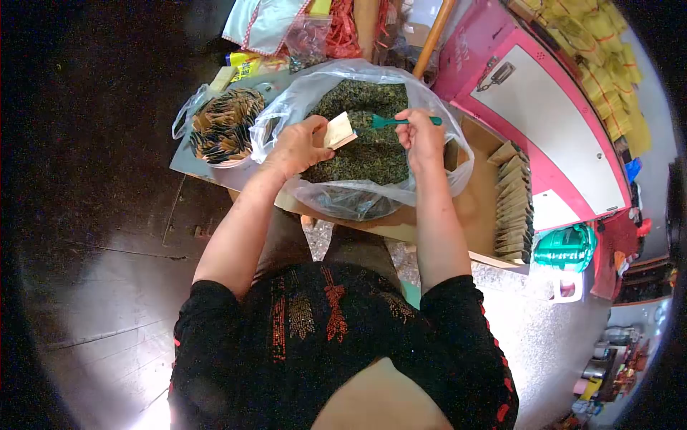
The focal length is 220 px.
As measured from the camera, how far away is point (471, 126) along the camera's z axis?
508 millimetres

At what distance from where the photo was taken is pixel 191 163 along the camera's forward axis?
0.405 meters

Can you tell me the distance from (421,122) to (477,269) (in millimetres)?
1137

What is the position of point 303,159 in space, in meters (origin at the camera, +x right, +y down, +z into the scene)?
(-0.067, -0.078, 0.309)

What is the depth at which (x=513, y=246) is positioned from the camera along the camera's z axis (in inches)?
16.67

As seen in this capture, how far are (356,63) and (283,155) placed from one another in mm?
250

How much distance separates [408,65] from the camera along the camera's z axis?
0.721m

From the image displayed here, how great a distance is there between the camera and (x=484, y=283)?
1.091 metres

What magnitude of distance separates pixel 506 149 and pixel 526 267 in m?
0.364

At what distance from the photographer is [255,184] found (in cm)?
27.1

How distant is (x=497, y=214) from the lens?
0.523 metres

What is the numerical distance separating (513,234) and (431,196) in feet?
1.068

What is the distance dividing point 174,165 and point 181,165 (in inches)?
1.09

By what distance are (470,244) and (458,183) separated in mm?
337

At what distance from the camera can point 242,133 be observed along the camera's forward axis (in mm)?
328

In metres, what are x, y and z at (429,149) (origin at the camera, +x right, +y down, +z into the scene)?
(0.116, -0.091, 0.293)

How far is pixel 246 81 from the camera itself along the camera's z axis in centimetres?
46.6

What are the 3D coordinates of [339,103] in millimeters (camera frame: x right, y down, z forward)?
(-21, -221, 409)
